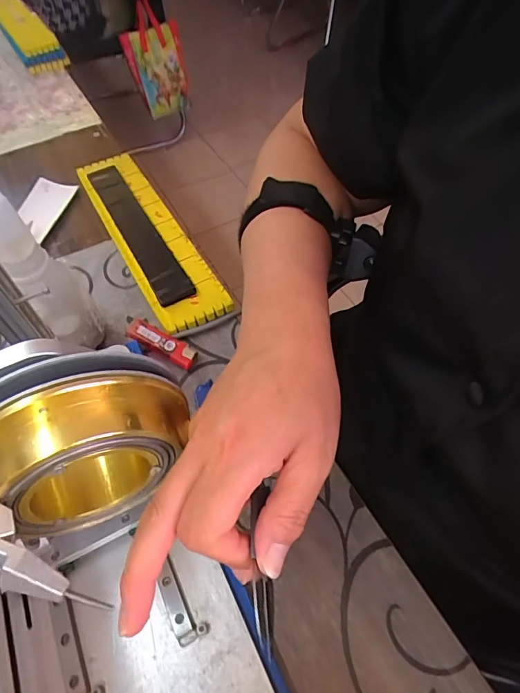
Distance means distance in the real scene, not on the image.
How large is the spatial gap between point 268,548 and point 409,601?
0.18 m

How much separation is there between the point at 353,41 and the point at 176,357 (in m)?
0.30

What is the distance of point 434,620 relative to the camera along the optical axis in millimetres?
309

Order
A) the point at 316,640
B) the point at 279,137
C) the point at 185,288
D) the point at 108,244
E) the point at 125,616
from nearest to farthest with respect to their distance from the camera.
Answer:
the point at 125,616
the point at 316,640
the point at 279,137
the point at 185,288
the point at 108,244

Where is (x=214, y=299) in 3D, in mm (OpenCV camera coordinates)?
(-50, -51, 473)

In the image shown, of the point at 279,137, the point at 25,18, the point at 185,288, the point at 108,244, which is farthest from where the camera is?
the point at 25,18

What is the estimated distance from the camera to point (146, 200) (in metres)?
0.58

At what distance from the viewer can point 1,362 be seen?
0.642ft

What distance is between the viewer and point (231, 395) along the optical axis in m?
0.22

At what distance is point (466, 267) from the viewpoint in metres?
0.22

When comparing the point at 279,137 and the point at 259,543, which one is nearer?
the point at 259,543

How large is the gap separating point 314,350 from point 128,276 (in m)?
0.35

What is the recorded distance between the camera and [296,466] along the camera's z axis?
0.21 metres

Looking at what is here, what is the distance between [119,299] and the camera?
1.624 feet

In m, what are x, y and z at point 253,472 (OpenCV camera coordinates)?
(-0.003, 0.058, 0.200)

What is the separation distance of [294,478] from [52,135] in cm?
72.9

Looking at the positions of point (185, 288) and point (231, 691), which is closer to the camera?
point (231, 691)

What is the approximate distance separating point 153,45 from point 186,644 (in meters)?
1.80

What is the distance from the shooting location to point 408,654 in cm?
29.8

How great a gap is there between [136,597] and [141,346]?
0.28 m

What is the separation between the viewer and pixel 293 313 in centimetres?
24.6

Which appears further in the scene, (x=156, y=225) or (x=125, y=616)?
(x=156, y=225)

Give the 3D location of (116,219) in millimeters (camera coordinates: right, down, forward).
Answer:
(-182, -161, 548)
